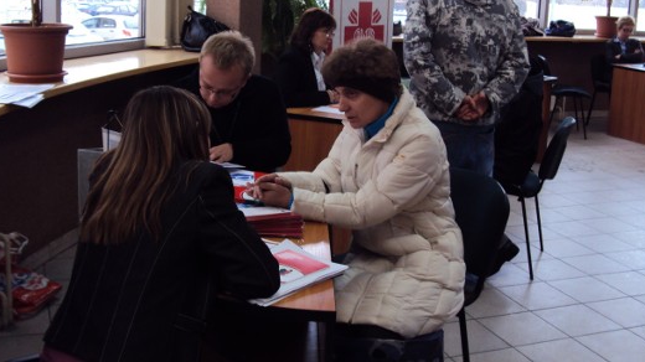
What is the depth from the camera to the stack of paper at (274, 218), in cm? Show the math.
Edge pixels: (243, 214), (304, 221)
Physical size across the view: about 17.5 cm
Size in the image = sqrt((304 - 243)^2 + (221 - 214)^2) = 61 px
Focal length: about 790 px
Depth = focal length * physical size / size in the image = 790 * 17.5 / 61 = 226.6 cm
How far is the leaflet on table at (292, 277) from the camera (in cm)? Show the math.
Edge pixels: (249, 301), (347, 267)
Physical size across the view: about 25.8 cm
Size in the image = sqrt((347 - 249)^2 + (301 - 267)^2) = 104 px
Depth = focal length * physical size / size in the image = 790 * 25.8 / 104 = 196.0 cm
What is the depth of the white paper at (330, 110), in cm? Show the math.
Edge pixels: (312, 108), (342, 112)
Physical size across the view: about 17.9 cm
Size in the image = sqrt((342 - 312)^2 + (112 - 108)^2) = 30 px
Depth = focal length * physical size / size in the image = 790 * 17.9 / 30 = 471.4 cm
